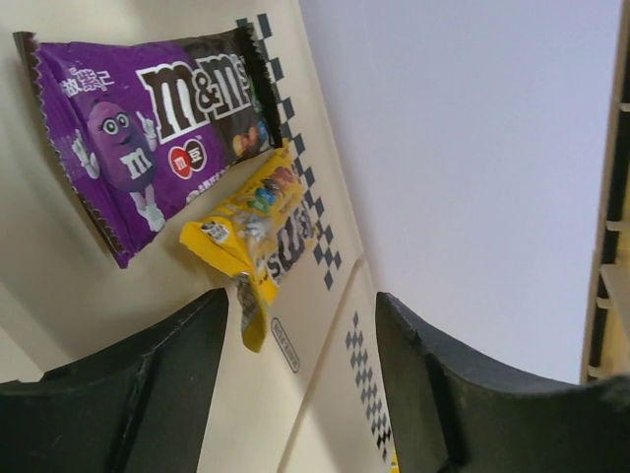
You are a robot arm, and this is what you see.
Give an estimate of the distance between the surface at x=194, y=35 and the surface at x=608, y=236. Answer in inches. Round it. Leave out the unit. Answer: 11
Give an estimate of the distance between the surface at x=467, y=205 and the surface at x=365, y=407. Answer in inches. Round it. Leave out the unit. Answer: 10
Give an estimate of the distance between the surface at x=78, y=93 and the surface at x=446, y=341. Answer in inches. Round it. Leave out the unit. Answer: 5
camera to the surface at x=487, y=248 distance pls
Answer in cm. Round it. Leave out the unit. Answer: 48
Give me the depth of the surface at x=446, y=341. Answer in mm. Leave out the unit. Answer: 97
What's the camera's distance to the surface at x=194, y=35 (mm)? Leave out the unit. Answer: 165
